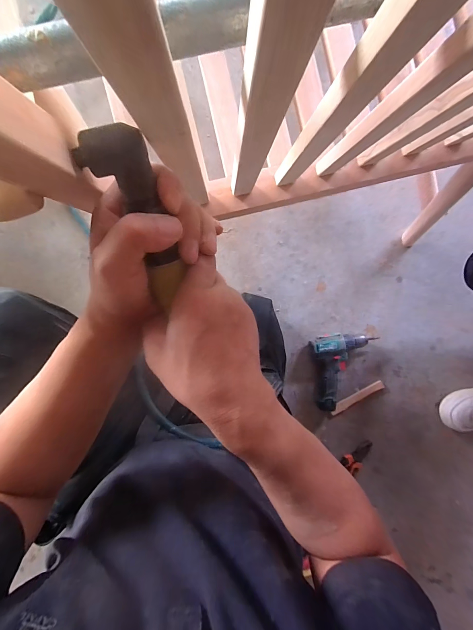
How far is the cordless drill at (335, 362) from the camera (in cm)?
79.7
